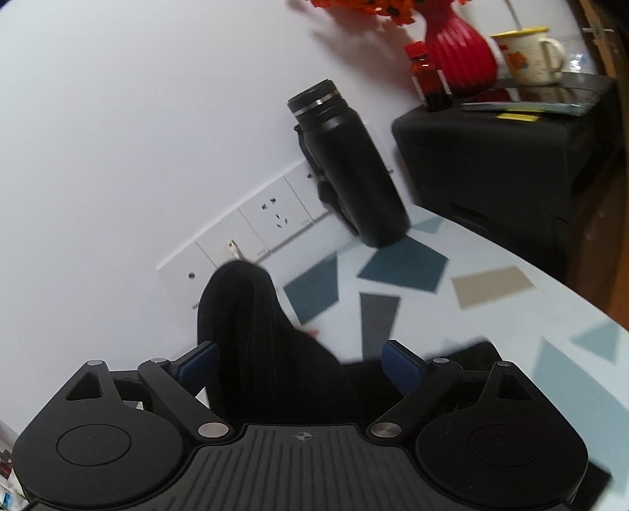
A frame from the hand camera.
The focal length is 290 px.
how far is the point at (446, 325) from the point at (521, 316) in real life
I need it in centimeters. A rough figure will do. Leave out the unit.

8

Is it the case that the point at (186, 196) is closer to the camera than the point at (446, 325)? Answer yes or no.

no

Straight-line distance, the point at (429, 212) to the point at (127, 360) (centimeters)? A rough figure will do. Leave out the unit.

63

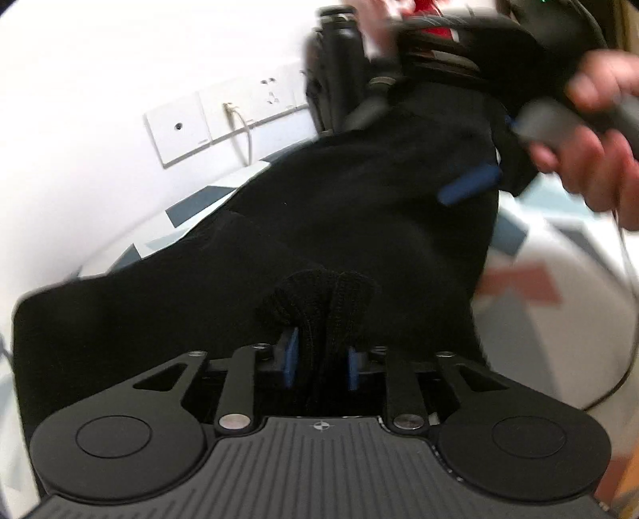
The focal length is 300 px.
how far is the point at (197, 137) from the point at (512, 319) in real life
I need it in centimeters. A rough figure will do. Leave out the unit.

45

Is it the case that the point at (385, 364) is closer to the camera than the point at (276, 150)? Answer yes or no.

yes

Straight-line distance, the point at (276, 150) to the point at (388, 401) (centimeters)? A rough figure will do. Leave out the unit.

50

